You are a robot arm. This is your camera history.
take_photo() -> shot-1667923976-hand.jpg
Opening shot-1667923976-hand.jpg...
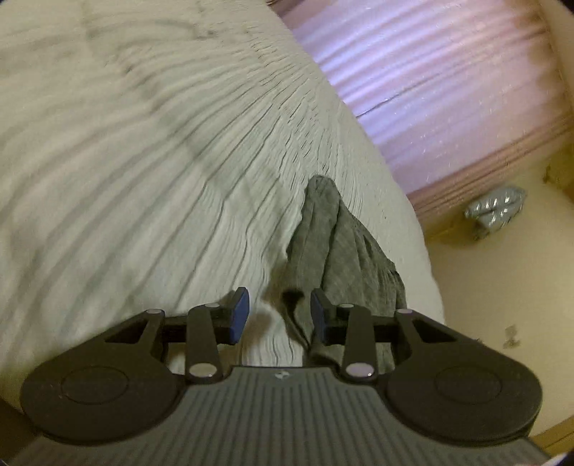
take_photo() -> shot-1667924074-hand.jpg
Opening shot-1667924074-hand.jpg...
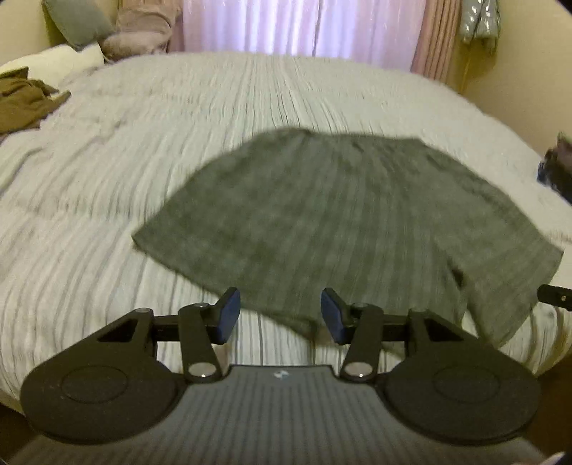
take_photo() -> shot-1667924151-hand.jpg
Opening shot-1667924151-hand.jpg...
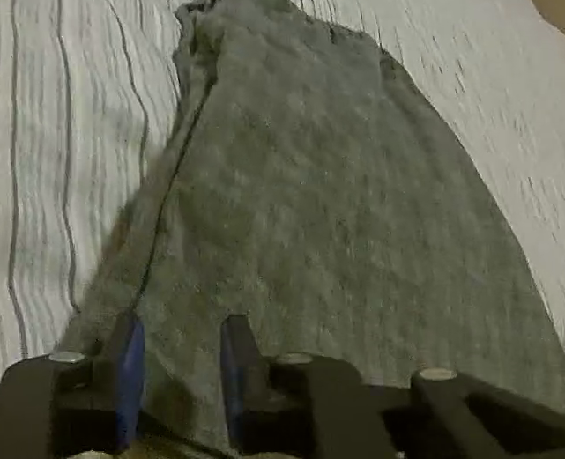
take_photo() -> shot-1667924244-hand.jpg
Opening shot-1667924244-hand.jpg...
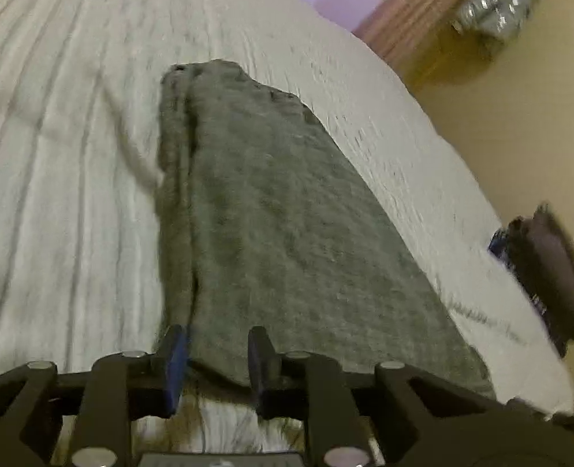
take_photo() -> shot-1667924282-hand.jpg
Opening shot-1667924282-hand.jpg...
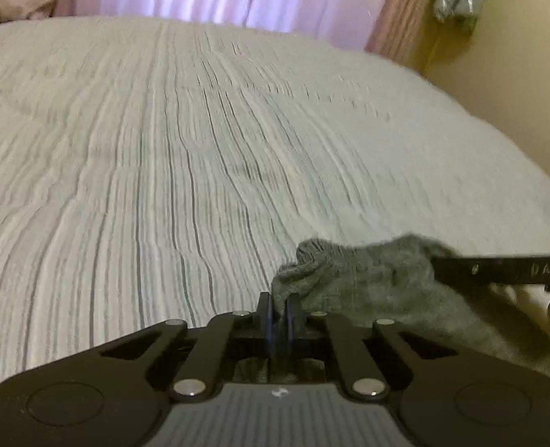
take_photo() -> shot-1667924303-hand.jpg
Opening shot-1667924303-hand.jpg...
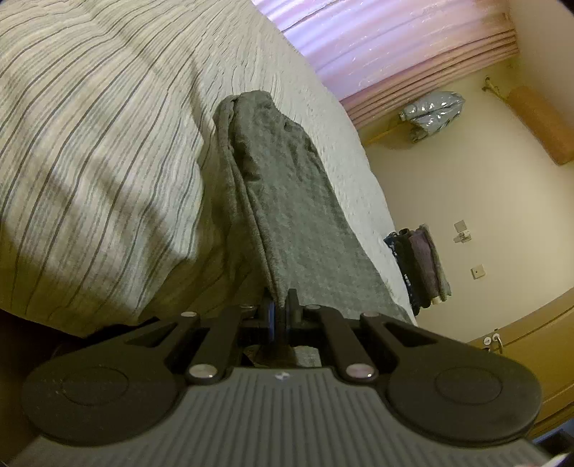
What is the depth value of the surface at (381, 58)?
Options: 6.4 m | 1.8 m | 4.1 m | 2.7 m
1.8 m
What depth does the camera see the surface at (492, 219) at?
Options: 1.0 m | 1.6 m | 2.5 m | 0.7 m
1.6 m
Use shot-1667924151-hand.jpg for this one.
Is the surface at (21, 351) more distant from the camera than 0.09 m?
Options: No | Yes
Yes
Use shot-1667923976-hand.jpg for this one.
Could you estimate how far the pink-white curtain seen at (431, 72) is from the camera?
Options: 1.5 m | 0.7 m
1.5 m
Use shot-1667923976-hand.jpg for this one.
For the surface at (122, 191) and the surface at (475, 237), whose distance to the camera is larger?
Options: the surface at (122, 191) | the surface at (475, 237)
the surface at (475, 237)
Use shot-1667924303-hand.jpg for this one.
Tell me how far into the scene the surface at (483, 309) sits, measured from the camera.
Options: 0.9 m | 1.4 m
1.4 m
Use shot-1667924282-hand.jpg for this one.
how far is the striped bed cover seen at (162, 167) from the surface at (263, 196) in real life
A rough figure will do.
0.1 m
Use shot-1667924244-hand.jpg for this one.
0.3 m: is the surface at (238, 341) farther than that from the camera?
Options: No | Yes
No
